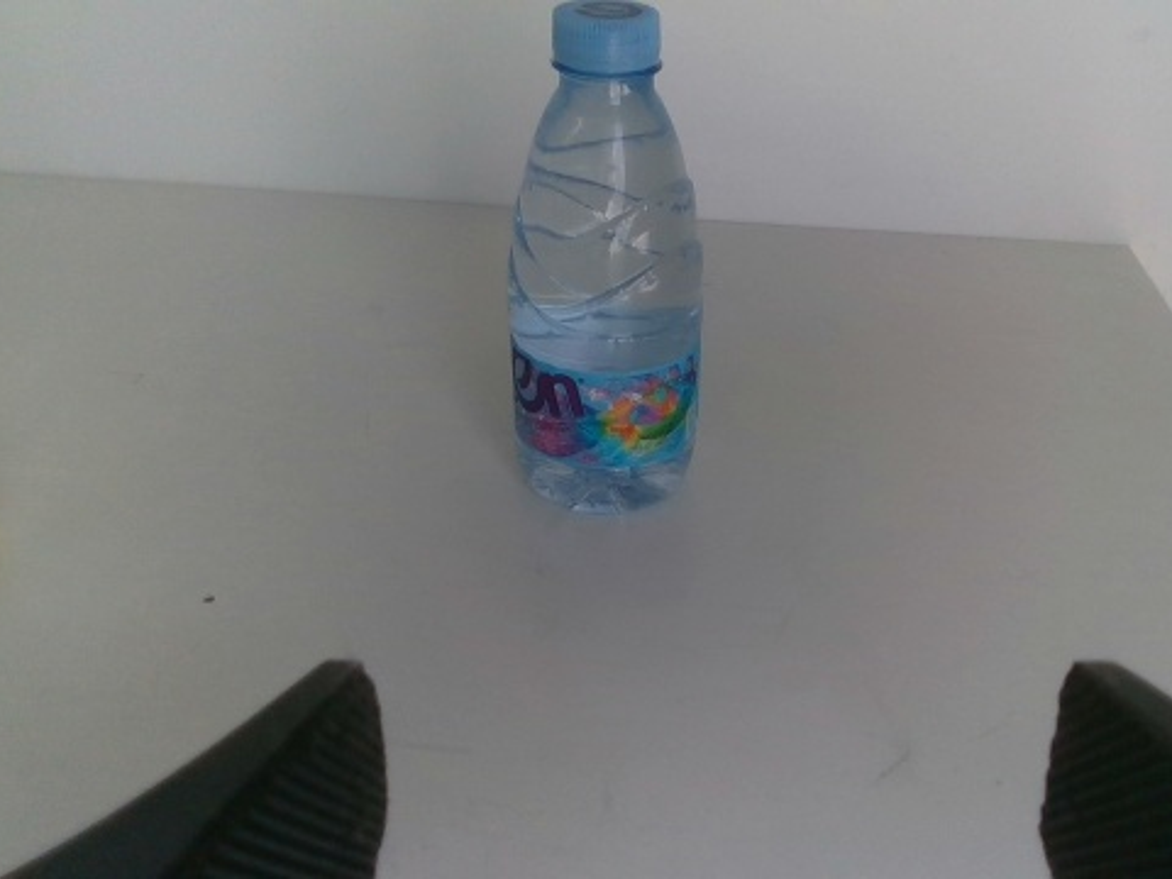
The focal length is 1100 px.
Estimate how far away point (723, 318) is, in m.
0.536
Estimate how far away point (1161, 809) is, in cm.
9.5
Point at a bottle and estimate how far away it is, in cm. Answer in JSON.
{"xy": [606, 252], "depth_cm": 33.8}
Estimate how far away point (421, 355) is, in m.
0.491
